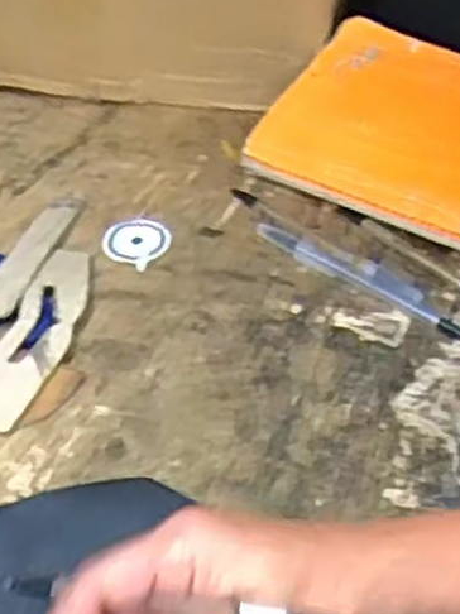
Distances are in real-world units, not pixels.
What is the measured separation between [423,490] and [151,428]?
0.137 metres

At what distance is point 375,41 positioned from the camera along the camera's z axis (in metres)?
0.618

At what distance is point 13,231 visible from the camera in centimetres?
58.4

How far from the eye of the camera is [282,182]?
59.9cm

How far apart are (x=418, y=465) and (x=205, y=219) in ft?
0.721

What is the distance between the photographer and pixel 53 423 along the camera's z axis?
1.558 feet

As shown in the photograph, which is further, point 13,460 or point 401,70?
point 401,70

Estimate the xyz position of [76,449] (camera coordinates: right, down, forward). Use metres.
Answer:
(-0.074, 0.069, 0.463)

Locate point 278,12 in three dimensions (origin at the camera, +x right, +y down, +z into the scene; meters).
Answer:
(0.033, -0.200, 0.622)

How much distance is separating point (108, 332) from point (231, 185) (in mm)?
150

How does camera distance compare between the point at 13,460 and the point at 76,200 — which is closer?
the point at 13,460

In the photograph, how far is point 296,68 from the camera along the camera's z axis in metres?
0.647

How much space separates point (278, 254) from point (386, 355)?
0.328 ft

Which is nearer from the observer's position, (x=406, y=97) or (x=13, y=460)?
(x=13, y=460)

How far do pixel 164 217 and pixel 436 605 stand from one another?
32.1 cm

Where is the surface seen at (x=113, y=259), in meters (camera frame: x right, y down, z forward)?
(-0.069, -0.029, 0.565)

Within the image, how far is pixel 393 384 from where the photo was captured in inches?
18.93

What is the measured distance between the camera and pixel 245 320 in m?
0.524

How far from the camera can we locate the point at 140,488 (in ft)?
1.454

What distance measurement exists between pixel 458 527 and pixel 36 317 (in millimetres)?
262

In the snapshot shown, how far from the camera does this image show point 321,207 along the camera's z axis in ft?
1.935
